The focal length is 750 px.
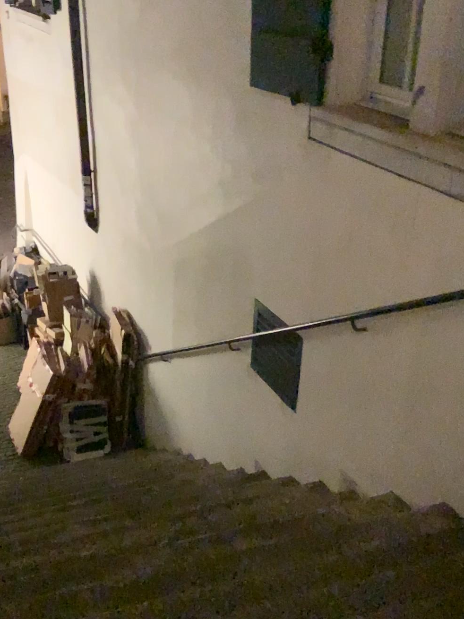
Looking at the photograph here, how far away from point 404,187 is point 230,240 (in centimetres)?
179

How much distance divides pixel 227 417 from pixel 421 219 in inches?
94.1

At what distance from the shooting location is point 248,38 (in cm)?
408

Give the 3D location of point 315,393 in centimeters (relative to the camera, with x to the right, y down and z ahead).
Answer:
(44, 44, 396)

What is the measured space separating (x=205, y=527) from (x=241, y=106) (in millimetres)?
2368

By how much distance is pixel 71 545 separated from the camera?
3.31 m

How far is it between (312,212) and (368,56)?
0.77 metres

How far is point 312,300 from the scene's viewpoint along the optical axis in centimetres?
386

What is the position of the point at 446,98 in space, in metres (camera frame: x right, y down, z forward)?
(0.82, -0.80, 2.87)

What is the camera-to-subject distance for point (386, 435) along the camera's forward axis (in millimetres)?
3389

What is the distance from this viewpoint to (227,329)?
4851 mm

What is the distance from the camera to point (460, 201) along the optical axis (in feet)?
8.99

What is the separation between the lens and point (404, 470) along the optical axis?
3.28 m

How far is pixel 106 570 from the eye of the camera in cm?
278

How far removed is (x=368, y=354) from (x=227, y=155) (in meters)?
1.73

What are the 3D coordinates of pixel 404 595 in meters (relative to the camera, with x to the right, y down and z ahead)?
(0.48, 0.79, 2.06)

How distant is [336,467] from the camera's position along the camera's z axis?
382cm

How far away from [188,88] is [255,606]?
3511mm
